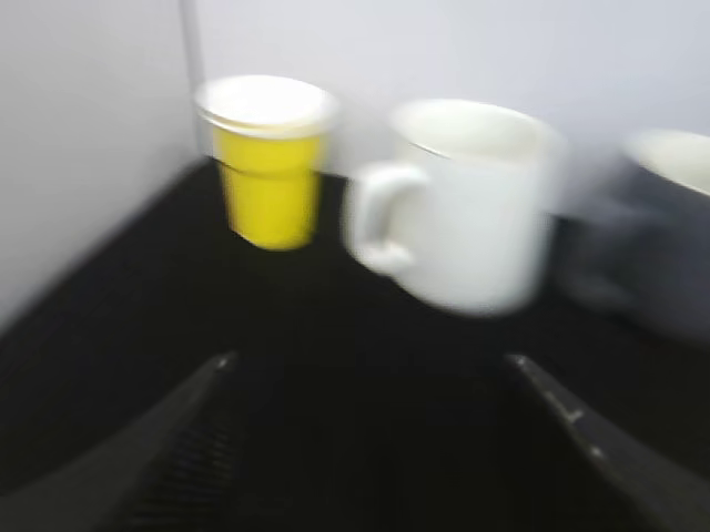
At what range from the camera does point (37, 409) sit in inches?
8.57

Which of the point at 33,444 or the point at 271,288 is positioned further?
the point at 271,288

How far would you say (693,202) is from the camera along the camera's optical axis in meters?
0.240

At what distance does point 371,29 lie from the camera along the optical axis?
389 millimetres

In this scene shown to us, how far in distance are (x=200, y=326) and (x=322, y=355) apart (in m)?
0.062

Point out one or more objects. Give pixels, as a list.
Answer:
- yellow cup [269, 161]
- white cup [477, 204]

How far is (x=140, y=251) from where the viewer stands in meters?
0.317

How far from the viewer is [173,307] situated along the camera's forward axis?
0.911ft

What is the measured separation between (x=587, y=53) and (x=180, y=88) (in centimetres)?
29.8

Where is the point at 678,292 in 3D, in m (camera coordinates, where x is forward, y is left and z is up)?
(0.256, -0.150, -0.021)

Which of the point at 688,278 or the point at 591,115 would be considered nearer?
the point at 688,278

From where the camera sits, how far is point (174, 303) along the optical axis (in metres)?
0.281

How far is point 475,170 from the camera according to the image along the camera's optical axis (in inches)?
9.67

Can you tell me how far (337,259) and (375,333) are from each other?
6.4 cm

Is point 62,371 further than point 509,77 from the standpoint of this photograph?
No

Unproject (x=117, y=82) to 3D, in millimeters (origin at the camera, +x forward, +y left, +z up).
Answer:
(363, 157, 109)

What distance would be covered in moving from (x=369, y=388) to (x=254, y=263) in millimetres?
110

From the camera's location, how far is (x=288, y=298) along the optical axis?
0.947 ft
